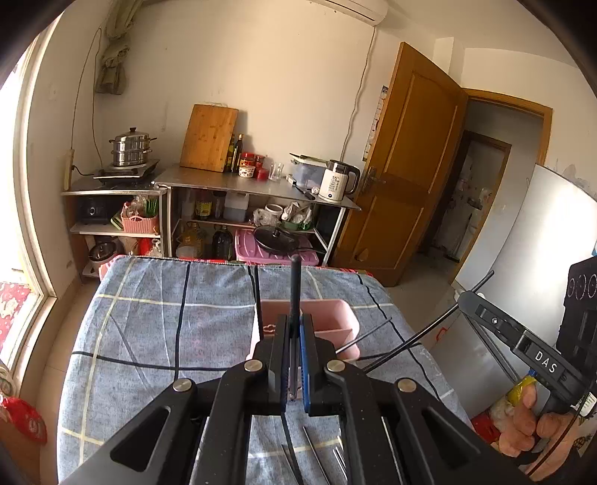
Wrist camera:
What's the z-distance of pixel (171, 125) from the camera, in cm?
116.8 cm
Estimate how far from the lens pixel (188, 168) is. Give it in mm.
1288 mm
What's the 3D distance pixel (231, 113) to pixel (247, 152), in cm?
30.6 cm
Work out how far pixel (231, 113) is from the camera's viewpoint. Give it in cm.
120.7 cm
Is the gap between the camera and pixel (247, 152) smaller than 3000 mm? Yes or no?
Yes
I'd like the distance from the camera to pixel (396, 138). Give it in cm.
123.6 cm
